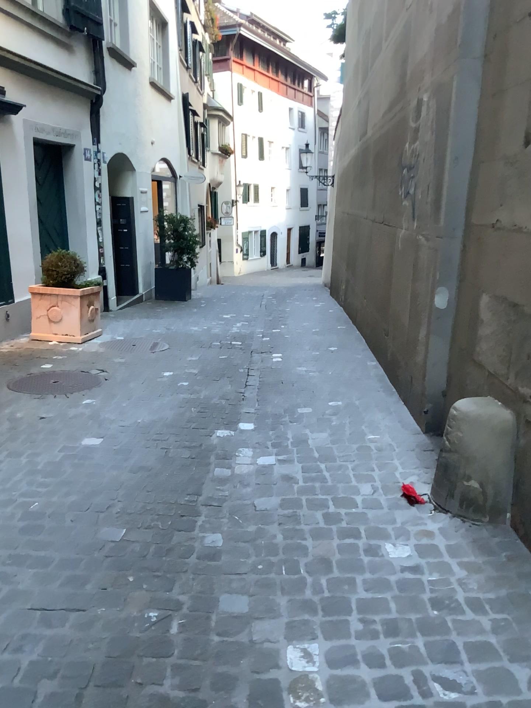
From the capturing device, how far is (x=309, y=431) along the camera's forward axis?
3.55 m

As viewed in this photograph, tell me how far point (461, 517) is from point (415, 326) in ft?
5.29

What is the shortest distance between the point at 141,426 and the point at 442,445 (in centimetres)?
181

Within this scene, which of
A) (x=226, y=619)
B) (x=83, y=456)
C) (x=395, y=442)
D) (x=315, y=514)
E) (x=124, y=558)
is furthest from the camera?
(x=395, y=442)

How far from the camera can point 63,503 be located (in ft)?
8.40

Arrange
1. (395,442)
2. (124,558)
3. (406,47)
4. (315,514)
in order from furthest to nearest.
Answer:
(406,47) → (395,442) → (315,514) → (124,558)

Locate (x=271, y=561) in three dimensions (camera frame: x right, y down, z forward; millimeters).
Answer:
(25, 799, 2180)

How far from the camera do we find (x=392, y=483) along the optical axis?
2.80m

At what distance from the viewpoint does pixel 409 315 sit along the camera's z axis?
401cm

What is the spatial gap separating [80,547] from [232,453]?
1.14m

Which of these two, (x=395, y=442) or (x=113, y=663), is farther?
(x=395, y=442)

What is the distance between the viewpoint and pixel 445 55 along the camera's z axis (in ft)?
10.4

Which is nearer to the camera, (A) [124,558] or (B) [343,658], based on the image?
(B) [343,658]

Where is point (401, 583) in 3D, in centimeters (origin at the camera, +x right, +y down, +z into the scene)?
(47, 82, 203)

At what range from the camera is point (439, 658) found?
5.52ft

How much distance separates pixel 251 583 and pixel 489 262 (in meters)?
1.81

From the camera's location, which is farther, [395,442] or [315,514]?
[395,442]

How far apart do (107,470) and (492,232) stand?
2.19 m

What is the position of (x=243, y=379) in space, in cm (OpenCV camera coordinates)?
(-17, 27, 476)

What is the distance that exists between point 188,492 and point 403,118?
10.4 feet

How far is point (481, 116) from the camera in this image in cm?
284

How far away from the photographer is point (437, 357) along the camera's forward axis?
336cm

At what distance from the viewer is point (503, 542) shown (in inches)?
90.7
